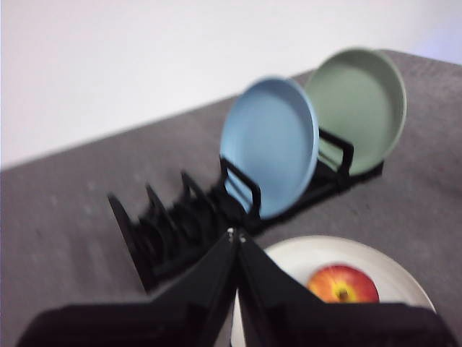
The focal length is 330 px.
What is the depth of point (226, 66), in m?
0.84
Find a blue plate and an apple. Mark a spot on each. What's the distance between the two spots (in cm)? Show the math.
Blue plate: at (270, 136), depth ≈ 47.8 cm
Apple: at (339, 282), depth ≈ 30.5 cm
Offset in the image plane ≈ 16.1 cm
Depth offset = 47.8 − 30.5 = 17.3 cm
Straight-line distance = √(offset in the image plane² + depth offset²) = √(16.1² + 17.3²) = 23.6 cm
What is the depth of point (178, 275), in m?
0.41
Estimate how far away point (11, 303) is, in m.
0.41
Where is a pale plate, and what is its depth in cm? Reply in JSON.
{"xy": [299, 256], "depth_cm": 40.1}
